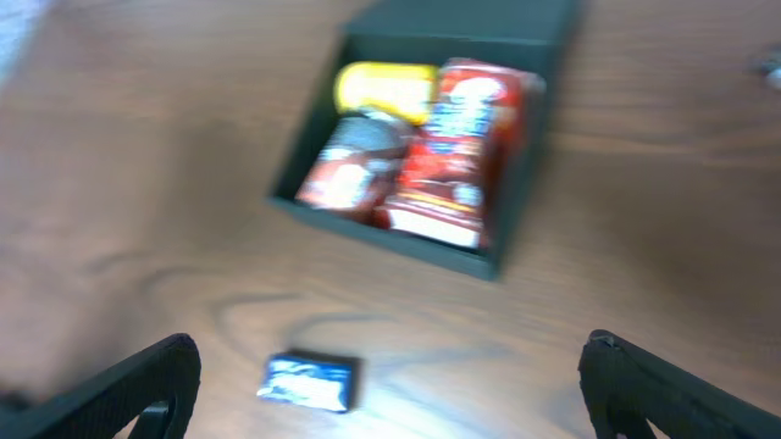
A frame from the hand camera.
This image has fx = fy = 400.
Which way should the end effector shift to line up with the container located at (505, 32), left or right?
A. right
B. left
A
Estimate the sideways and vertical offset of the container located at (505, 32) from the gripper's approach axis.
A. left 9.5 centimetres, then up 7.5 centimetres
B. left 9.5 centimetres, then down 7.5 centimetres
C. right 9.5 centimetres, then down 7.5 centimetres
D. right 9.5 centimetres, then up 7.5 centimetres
D
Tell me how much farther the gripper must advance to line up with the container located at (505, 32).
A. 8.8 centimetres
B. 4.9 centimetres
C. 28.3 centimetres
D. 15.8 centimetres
C
